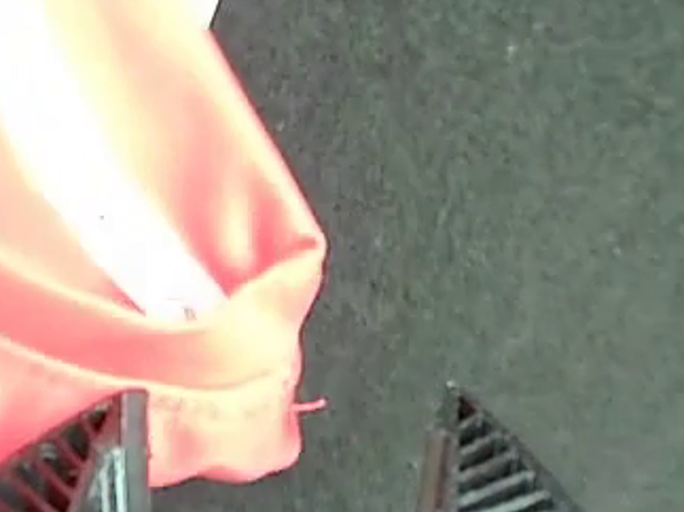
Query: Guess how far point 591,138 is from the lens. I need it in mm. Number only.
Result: 172
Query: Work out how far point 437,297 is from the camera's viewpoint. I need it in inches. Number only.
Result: 7.2
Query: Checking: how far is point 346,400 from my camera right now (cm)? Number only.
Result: 19.3
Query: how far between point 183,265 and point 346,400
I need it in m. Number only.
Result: 0.049
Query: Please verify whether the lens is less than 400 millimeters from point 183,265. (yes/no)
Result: yes
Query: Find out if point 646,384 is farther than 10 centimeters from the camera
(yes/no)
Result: yes
